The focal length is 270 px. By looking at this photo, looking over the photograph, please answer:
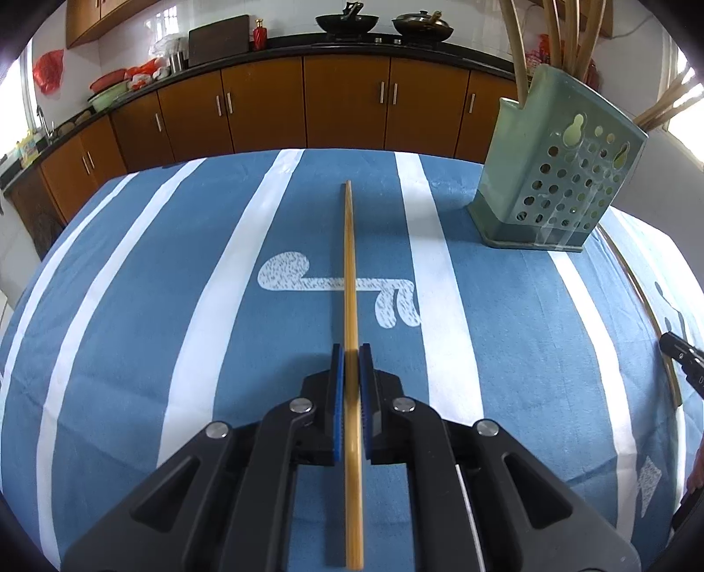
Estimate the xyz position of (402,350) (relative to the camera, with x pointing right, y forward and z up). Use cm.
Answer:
(2.5, 13.1, -3.1)

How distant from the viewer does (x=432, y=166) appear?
0.850 feet

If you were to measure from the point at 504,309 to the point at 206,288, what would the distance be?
18.5 centimetres

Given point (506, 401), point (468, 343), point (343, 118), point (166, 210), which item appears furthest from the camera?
point (343, 118)

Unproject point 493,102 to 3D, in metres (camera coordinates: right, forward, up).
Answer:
(0.681, 0.931, 0.882)

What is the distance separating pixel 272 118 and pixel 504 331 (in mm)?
1270

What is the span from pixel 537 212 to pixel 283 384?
0.199 meters

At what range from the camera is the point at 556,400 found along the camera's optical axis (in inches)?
4.24

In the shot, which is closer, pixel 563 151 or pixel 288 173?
pixel 563 151

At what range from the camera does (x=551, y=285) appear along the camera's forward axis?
0.530 feet

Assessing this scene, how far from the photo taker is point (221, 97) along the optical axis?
89.5 centimetres

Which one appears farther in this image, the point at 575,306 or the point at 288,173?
the point at 288,173

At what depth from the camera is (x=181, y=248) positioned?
0.174m

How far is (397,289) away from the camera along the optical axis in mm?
155

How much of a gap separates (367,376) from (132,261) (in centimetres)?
20.4

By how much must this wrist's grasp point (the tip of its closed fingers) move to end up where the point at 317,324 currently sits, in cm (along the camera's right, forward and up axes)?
(-1.8, 0.8, 1.5)

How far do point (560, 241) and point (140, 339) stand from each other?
1.057ft

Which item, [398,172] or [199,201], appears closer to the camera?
[199,201]

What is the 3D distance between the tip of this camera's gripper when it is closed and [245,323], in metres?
0.059

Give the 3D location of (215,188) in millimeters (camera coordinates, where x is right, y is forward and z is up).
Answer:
(-131, 225, 96)

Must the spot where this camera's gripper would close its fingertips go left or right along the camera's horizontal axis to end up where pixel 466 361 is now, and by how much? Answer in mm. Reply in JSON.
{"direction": "right", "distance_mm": 59}

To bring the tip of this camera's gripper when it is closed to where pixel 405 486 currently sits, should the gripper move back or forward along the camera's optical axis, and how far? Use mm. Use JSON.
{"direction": "back", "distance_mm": 42}

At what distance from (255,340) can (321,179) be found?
0.532ft

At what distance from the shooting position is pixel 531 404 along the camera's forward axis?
109 mm

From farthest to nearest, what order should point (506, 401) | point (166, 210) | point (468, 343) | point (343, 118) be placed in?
1. point (343, 118)
2. point (166, 210)
3. point (468, 343)
4. point (506, 401)

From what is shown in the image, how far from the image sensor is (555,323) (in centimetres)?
14.0

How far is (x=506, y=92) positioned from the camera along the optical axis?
87.5 centimetres
